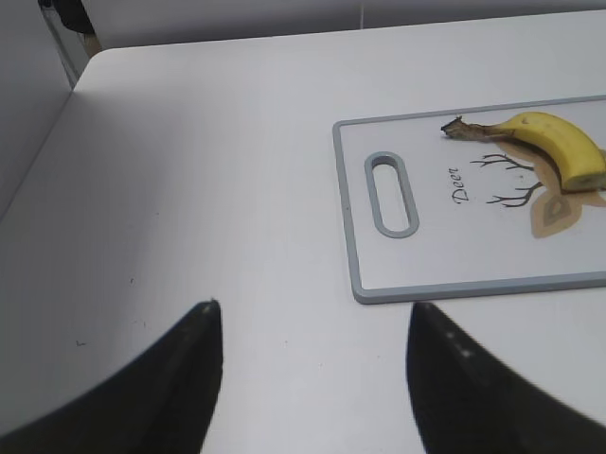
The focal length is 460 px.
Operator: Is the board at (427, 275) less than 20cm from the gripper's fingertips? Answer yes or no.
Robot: No.
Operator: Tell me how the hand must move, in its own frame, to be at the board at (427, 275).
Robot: Right: 9.7cm; down: 11.1cm; forward: 24.2cm.
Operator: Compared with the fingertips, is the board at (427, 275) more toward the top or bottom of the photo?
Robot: Top.
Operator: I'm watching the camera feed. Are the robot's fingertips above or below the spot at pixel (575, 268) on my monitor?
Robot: Below.
